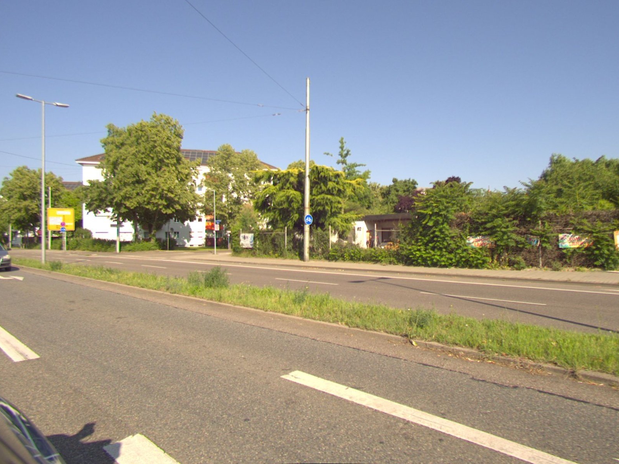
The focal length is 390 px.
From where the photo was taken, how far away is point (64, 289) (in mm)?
11502

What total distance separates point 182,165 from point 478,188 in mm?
36026

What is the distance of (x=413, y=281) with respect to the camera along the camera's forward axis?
12.7 metres

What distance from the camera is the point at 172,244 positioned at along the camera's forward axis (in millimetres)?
48718

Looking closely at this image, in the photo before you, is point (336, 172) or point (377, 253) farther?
point (336, 172)

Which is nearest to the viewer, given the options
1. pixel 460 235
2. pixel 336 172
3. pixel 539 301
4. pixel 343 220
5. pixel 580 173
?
pixel 539 301

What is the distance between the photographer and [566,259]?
617 inches

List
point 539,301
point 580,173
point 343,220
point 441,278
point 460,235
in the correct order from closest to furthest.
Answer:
point 539,301 → point 441,278 → point 460,235 → point 343,220 → point 580,173

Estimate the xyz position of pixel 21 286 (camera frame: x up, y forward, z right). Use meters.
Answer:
(-1.67, 12.64, -9.11)

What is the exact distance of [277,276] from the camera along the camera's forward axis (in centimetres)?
1511

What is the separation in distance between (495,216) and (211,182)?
43432 millimetres

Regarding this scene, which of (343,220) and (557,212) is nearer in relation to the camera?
(557,212)

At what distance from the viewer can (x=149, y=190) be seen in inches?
1698

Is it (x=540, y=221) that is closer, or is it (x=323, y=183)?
(x=540, y=221)

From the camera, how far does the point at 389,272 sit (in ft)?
57.5

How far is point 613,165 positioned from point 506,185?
3362 centimetres

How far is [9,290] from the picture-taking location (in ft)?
38.0

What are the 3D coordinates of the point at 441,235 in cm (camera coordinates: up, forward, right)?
(-16, 1756, 611)

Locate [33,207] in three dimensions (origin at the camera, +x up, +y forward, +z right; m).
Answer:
(3.67, 62.00, -42.83)

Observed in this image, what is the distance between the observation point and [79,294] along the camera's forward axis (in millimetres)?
10457

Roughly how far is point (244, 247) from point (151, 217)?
2486cm

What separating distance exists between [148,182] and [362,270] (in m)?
30.9

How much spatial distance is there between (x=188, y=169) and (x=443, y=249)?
45.4 m
